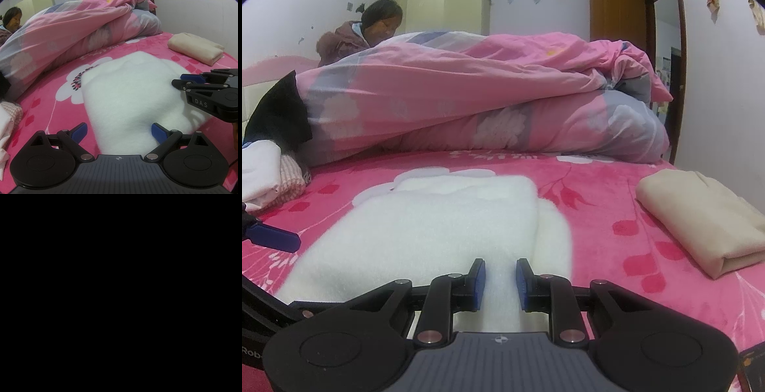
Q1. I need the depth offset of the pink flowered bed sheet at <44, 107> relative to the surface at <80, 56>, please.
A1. -22.0 centimetres

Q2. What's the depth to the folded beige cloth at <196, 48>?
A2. 32.1 centimetres

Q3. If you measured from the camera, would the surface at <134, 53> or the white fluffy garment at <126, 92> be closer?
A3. the white fluffy garment at <126, 92>

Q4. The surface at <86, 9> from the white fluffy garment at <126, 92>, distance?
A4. 43.6 centimetres

